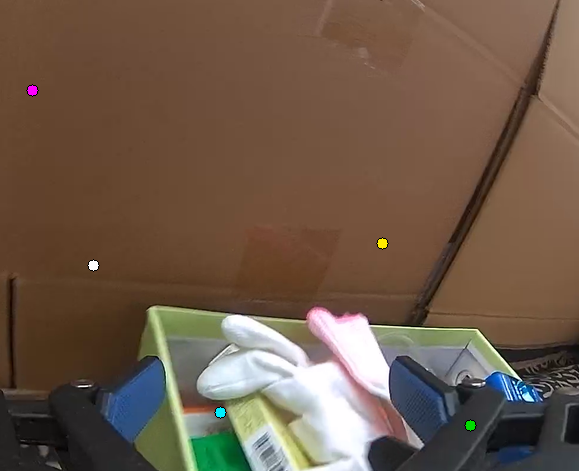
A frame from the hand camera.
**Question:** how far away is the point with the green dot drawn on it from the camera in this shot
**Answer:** ~7.5 cm

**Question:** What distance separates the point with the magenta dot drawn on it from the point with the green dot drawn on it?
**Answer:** ~21.4 cm

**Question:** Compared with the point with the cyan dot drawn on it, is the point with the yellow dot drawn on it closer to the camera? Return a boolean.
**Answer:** false

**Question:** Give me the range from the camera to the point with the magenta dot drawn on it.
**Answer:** ~17.6 cm

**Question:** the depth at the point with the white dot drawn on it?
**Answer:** ~23.4 cm

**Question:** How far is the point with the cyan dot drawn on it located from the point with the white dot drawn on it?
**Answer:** ~12.3 cm

